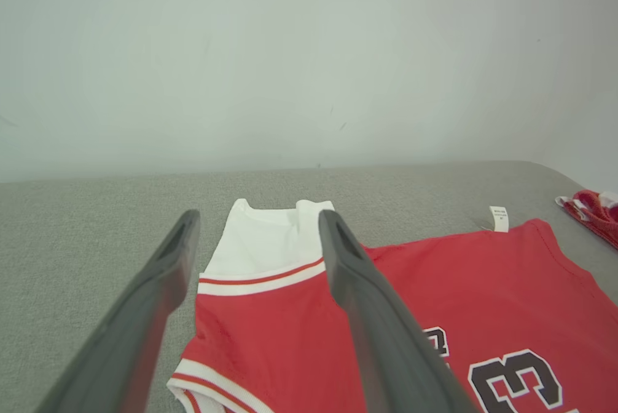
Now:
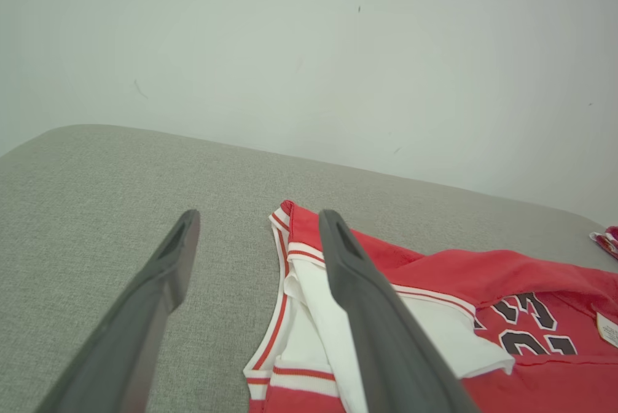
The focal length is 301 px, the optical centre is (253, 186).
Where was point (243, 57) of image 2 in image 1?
[132, 49]
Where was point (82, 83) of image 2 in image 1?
out of view
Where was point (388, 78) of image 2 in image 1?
[322, 45]
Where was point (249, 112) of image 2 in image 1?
[161, 116]
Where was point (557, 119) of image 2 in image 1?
[508, 59]
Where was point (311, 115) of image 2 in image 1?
[238, 105]
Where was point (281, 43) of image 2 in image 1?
[178, 22]
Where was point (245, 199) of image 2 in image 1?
hidden
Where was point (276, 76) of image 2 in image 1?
[183, 66]
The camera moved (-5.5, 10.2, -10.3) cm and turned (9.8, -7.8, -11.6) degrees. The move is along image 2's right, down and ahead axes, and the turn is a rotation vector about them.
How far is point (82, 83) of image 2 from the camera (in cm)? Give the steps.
In image 1: out of view, so can't triangulate
Depth ≈ 58.8 cm
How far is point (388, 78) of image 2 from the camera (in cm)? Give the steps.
In image 1: (322, 45)
Lens distortion: small
Without the rotation = (322, 45) rotated by (-9.8, 7.8, 11.6) degrees = (383, 119)
Shift in y = 119 - 78 = 41 px
Pixels from centre = 119 - 186 = -67 px
Depth = (focal length · move down - pixels from centre · move ahead) / shift = (301 · 10.2 - (-67) · (-10.3)) / 41 = (3070.2 - 690.1) / 41 = 2380.1 / 41 = 58.1 cm
